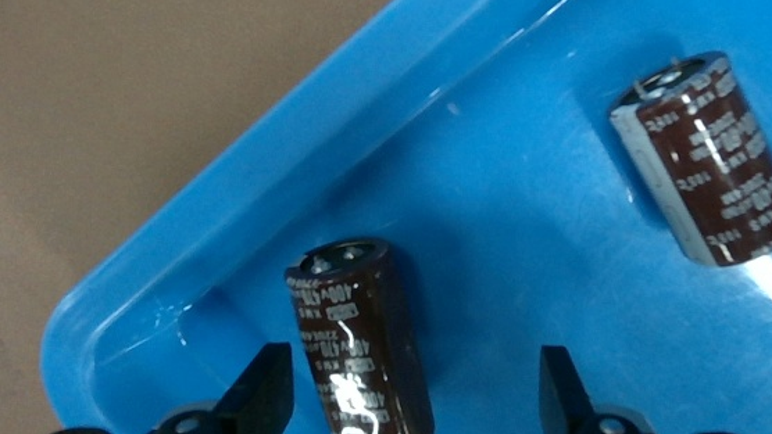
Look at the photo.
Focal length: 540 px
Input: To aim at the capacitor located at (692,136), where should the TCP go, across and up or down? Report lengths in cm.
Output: right: 6.4 centimetres and up: 7.6 centimetres
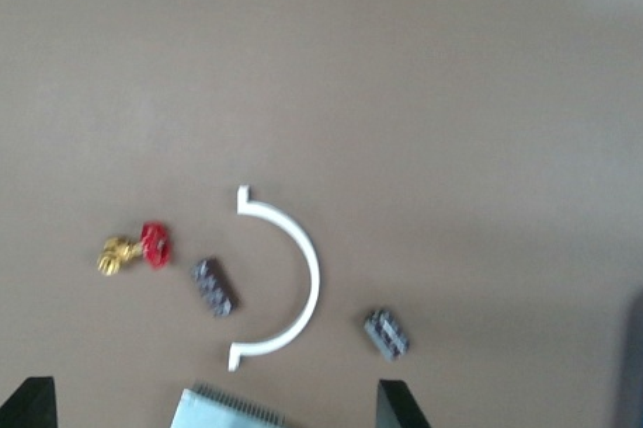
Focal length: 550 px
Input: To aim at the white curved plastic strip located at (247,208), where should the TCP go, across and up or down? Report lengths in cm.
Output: right: 0.7 centimetres and up: 2.0 centimetres
